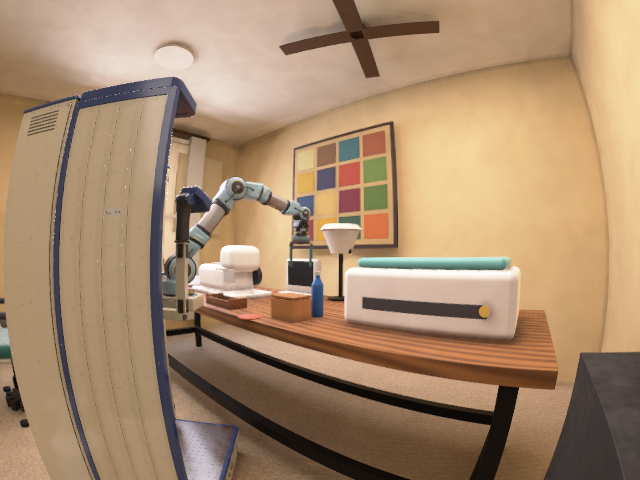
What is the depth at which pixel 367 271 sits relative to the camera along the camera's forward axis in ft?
3.545

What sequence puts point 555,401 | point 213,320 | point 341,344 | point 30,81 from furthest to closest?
point 213,320 > point 30,81 > point 555,401 > point 341,344

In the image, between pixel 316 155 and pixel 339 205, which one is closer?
pixel 339 205

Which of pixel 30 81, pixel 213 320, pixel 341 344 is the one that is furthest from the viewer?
pixel 213 320

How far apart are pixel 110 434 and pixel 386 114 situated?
3080mm

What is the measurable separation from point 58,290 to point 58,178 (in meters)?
0.283

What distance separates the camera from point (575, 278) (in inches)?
64.54

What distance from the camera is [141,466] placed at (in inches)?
20.72

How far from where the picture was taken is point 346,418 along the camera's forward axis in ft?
5.417

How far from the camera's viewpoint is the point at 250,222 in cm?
402.8

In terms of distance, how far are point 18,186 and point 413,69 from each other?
9.263ft

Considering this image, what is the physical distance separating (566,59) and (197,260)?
457.7 cm

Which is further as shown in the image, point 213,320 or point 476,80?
point 213,320

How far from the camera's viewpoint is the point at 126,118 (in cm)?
57.1

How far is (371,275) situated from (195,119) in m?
3.287

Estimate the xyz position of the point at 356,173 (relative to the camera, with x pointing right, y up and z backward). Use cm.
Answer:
(35.3, 64.3, -283.0)

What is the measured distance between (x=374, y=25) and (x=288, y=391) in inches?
110.21

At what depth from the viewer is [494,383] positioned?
582 mm

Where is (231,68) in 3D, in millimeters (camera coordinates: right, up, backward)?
(-801, 1552, -2320)

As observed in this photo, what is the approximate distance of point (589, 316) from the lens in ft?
5.031

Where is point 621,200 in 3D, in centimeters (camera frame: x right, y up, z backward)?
(186.8, 24.5, -116.5)

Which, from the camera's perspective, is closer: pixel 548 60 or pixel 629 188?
pixel 629 188

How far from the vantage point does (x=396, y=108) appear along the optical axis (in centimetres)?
267.8
